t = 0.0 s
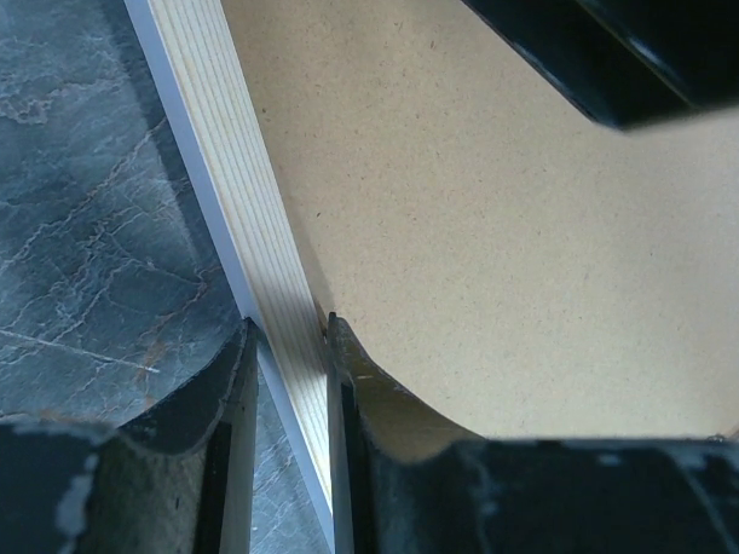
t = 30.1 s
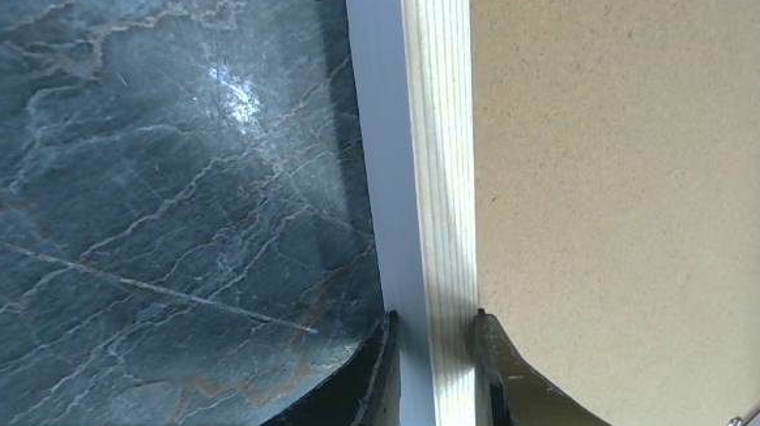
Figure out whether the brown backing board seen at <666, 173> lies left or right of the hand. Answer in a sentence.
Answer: Relative to the end effector, the brown backing board seen at <666, 173> falls on the right.
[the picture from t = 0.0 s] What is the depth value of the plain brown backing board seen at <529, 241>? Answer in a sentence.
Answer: The plain brown backing board seen at <529, 241> is at a depth of 7.6 inches.
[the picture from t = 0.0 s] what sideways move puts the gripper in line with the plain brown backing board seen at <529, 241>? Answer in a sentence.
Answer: The off-center distance of the plain brown backing board seen at <529, 241> from the gripper centerline is 3.4 inches right.
